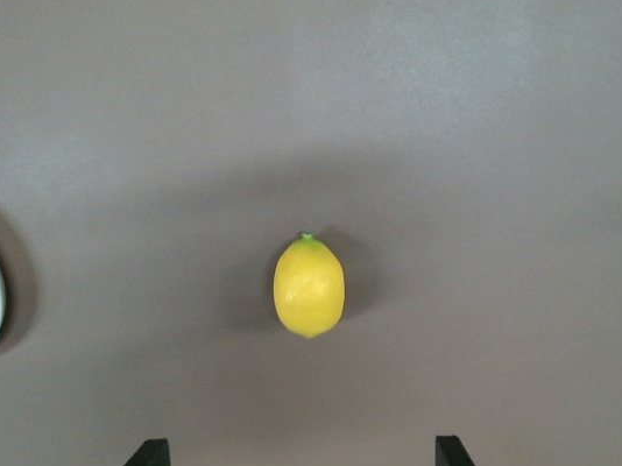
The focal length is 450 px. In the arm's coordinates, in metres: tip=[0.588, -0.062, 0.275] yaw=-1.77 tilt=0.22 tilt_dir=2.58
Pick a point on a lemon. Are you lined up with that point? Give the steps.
Lemon: pixel (309, 276)
Where the gripper would land: (338, 263)
Offset right in the picture ≈ -0.024 m
Offset up in the picture ≈ -0.005 m
Picture right, in the arm's axes = (cos(yaw), sin(yaw)) = (cos(-1.77), sin(-1.77)) = (-0.198, -0.980)
Picture up, in the arm's axes = (-sin(yaw), cos(yaw)) = (0.980, -0.198)
Move = offset right * picture right + offset up * picture up = -0.024 * (-0.198, -0.980) + (-0.005) * (0.980, -0.198) = (0.000, 0.025) m
New position = tip + move = (0.588, -0.062) + (0.000, 0.025) = (0.588, -0.037) m
Length of the move = sqrt(0.000^2 + 0.025^2) = 0.025 m
Lined up (within 0.02 m)? 0.025 >= 0.02, so no
